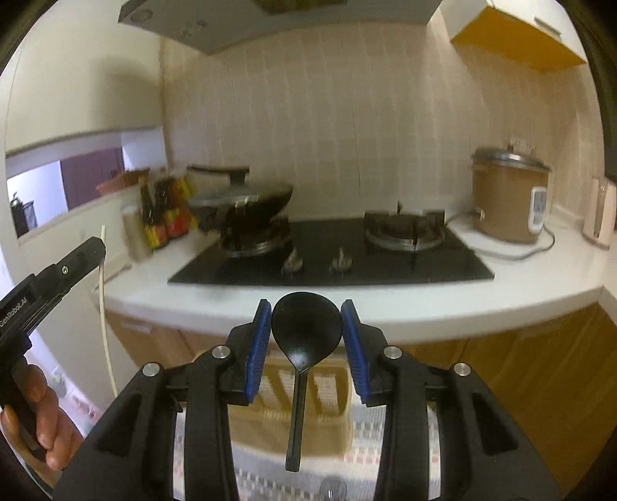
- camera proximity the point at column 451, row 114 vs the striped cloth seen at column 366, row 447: the striped cloth seen at column 366, row 447
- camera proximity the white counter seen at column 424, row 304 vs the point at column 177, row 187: the white counter seen at column 424, row 304
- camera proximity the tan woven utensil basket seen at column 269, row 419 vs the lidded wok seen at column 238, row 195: the tan woven utensil basket
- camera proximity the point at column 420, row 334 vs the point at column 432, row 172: the point at column 420, row 334
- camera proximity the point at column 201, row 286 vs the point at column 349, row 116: the point at column 201, row 286
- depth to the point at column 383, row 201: 84.3 centimetres
